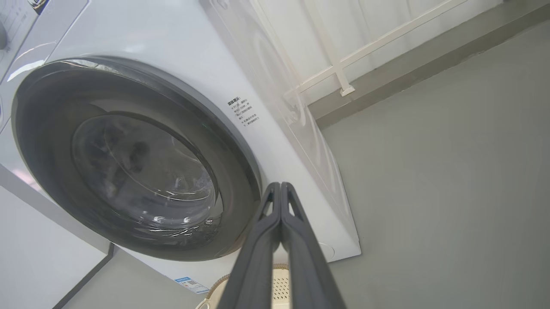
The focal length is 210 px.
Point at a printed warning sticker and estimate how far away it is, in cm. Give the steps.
Location: (239, 104)
Endpoints: (235, 97), (251, 123)
Size in pixels = √((251 - 235)² + (123 - 97)²) = 31 px
Real size ≈ 4.5 cm
Distance from the camera = focal length · real size / size in pixels = 210 · 4.5 / 31 = 30.5 cm
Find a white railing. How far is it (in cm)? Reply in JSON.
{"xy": [338, 63], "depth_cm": 101.4}
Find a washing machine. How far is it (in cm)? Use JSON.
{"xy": [159, 122], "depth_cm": 32.0}
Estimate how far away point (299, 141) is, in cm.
39.8
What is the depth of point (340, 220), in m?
0.438
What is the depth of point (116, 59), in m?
0.278
